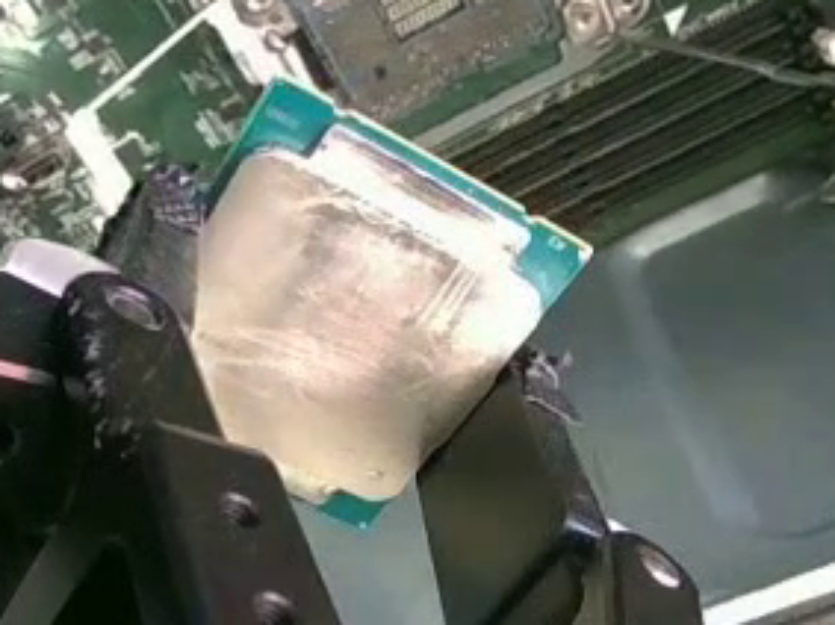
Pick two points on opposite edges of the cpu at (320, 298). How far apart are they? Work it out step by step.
Physical size ≈ 4.1 cm
Edge pixels: (203, 231), (484, 393)
Size in pixels = √((484 − 203)² + (393 − 231)²) = 324 px
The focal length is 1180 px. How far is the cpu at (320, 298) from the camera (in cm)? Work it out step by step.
Distance from the camera = focal length × physical size ÷ size in pixels = 1180 × 4.1 ÷ 324 = 14.9 cm
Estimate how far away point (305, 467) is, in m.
0.155
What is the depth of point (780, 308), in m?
0.290
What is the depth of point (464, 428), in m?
0.151
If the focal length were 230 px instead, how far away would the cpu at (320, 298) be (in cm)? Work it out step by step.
Distance from the camera = focal length × physical size ÷ size in pixels = 230 × 4.1 ÷ 324 = 2.9 cm
